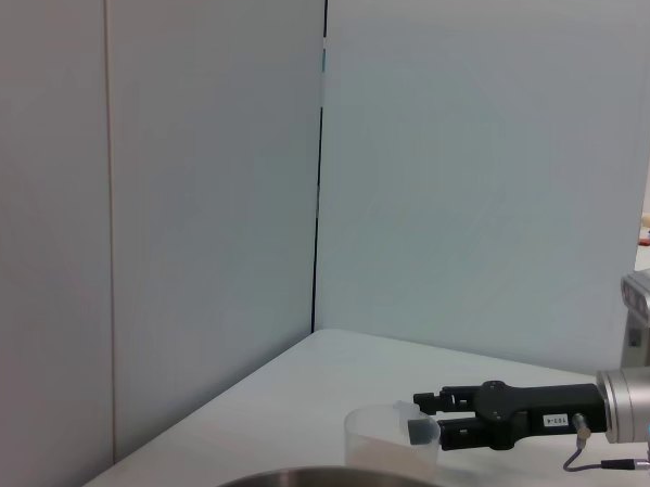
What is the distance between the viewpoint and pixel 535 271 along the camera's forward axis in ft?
2.712

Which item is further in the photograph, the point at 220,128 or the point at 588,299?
the point at 588,299

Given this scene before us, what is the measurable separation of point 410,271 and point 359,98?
239 mm

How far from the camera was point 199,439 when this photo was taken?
2.010 feet

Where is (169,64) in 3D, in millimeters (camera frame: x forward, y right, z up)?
(584, -137, 158)

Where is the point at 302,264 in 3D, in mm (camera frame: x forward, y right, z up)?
(892, -31, -28)

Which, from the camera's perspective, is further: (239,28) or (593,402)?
(239,28)

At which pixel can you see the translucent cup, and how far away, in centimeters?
[383, 449], 48.2 centimeters

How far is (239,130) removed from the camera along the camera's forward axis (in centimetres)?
70.2

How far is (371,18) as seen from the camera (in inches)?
33.13

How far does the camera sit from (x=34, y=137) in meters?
0.460

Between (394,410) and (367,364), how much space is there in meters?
0.286

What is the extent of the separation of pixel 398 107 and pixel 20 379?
0.558 m

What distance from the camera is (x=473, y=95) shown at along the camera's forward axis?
0.814 m

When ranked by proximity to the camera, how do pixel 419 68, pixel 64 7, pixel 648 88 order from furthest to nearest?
pixel 419 68 > pixel 648 88 > pixel 64 7

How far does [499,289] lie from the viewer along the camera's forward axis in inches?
33.30

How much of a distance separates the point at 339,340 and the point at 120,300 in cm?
39.7

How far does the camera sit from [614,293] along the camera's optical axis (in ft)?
2.623
